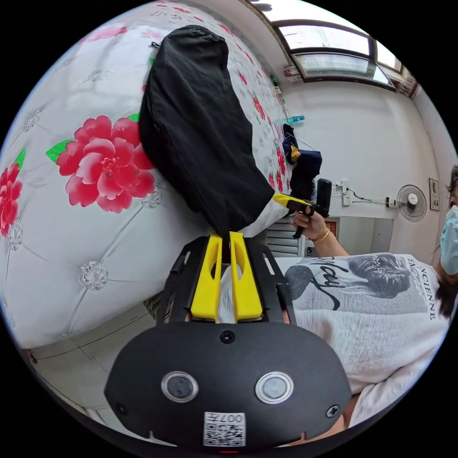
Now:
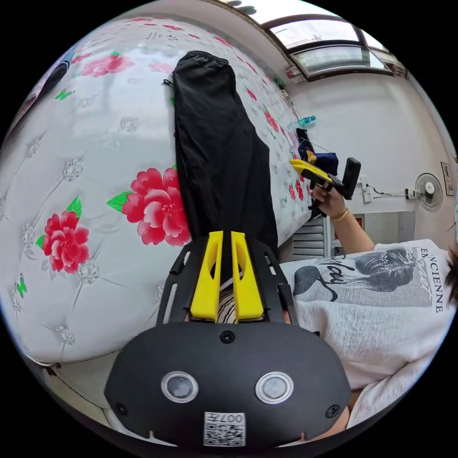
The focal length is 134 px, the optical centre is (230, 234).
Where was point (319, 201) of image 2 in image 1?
moved
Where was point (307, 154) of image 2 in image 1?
[291, 149]
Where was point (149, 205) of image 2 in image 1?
[86, 156]
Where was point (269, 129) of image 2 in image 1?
[255, 113]
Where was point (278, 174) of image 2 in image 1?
[259, 159]
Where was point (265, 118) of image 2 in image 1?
[253, 103]
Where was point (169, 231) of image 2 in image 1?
[104, 191]
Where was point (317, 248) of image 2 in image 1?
[291, 246]
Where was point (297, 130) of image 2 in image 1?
[284, 125]
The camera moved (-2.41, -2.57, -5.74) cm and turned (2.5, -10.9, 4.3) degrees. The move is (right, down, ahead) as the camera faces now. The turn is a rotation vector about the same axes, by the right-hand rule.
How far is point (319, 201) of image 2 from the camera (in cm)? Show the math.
Match in image 1: it moved, so can't triangulate
Depth by eye: about 32.9 cm
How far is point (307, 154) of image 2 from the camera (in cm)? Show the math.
Match in image 1: (291, 149)
Lens distortion: too large to triangulate
Depth by eye: about 72.1 cm
